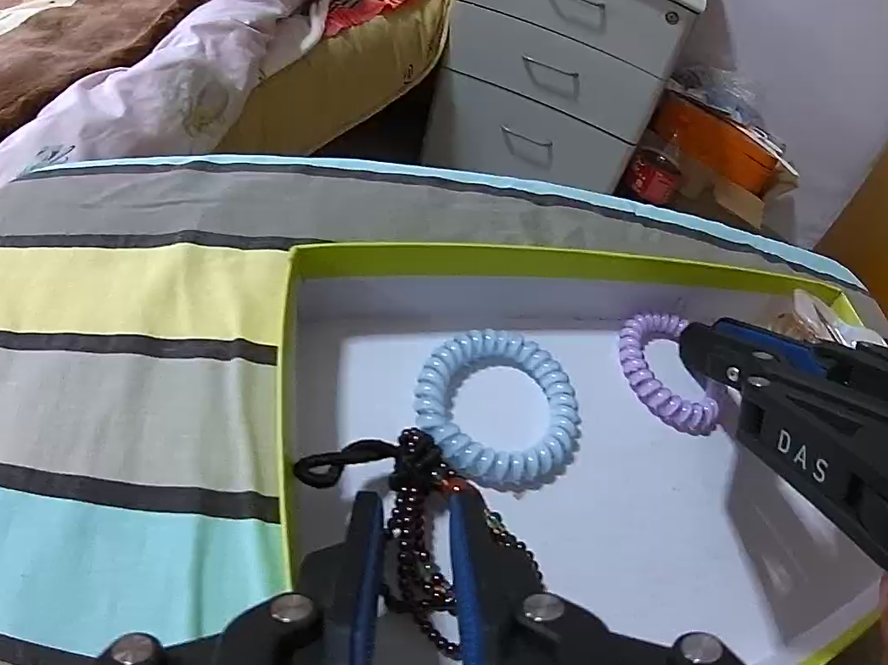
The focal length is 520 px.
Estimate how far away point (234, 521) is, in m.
0.132
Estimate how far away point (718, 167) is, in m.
0.924
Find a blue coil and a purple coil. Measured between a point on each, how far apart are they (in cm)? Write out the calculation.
Blue coil: at (480, 345), depth ~ 17.0 cm
Purple coil: at (697, 418), depth ~ 17.2 cm
Offset in the image plane ~ 8.6 cm
Depth offset = 17.2 - 17.0 = 0.2 cm
Straight-line distance = sqrt(offset in the image plane**2 + depth offset**2) = sqrt(8.6**2 + 0.2**2) = 8.6 cm
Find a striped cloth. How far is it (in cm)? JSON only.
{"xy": [64, 479], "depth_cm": 12.7}
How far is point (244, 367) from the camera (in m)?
0.159
